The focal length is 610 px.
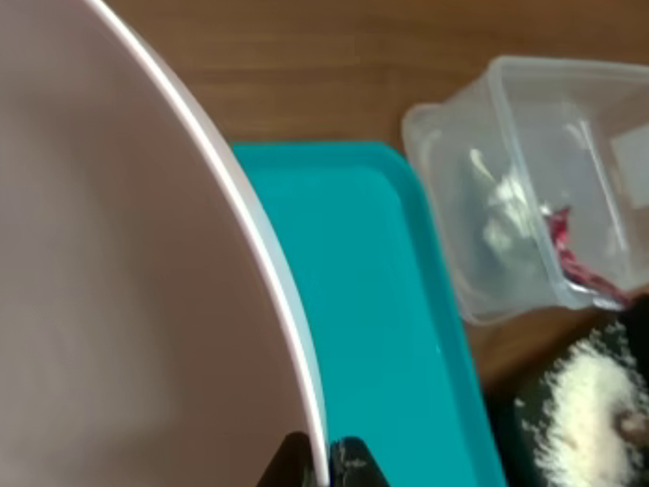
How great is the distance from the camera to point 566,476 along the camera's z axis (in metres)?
0.511

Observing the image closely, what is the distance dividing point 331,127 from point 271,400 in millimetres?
370

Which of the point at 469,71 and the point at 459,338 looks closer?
the point at 459,338

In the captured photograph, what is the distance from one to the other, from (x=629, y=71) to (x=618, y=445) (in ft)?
1.141

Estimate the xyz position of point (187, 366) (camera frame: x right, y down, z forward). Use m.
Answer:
(-0.026, 0.023, 0.115)

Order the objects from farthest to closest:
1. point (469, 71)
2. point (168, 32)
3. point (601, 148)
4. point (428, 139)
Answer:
1. point (601, 148)
2. point (469, 71)
3. point (428, 139)
4. point (168, 32)

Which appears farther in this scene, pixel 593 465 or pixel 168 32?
pixel 593 465

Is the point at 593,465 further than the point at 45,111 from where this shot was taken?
Yes

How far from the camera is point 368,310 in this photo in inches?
16.98

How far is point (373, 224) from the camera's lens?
454mm

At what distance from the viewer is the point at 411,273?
46.5 centimetres

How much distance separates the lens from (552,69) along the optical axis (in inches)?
18.67

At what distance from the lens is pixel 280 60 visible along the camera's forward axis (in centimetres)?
44.6

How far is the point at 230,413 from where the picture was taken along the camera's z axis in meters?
0.112

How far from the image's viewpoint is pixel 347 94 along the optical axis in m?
0.479

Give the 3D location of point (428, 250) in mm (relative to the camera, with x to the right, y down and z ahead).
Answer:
(80, 6, 468)

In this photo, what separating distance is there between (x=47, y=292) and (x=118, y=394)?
0.085 ft

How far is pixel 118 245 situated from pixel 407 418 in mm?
348

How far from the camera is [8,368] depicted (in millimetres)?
129

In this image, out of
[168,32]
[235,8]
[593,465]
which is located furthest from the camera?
[593,465]

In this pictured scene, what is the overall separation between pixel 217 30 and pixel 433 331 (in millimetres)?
270

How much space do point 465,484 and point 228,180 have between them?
42.2 cm

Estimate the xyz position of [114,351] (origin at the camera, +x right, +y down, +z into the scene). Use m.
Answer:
(-0.042, 0.022, 0.122)
